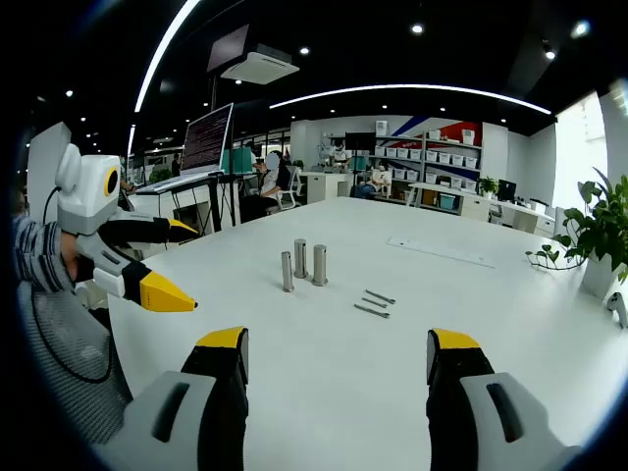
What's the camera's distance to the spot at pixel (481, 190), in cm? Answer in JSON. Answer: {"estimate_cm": 256.0}
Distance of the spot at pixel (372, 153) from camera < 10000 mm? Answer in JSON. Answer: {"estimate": true}
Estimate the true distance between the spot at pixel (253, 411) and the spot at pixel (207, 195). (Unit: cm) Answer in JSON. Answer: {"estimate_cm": 210.4}
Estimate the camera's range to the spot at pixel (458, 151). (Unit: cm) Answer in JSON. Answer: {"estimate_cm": 403.1}
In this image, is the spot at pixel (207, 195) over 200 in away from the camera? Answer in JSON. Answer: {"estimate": false}
